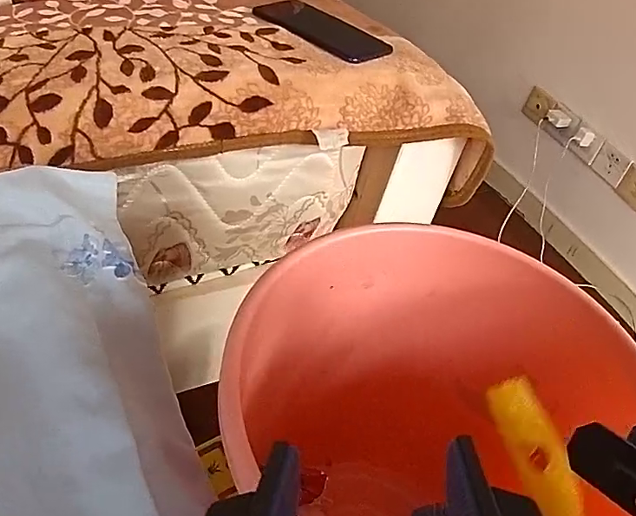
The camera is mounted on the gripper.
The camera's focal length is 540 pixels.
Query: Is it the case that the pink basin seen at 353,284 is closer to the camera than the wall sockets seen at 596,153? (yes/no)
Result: Yes
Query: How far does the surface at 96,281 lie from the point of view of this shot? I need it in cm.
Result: 25.5 cm
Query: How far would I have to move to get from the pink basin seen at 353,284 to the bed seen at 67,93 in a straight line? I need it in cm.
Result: 27.2 cm
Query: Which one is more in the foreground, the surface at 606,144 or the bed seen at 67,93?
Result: The bed seen at 67,93
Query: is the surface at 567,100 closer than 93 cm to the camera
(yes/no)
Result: No
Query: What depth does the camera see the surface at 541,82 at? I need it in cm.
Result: 126.2 cm
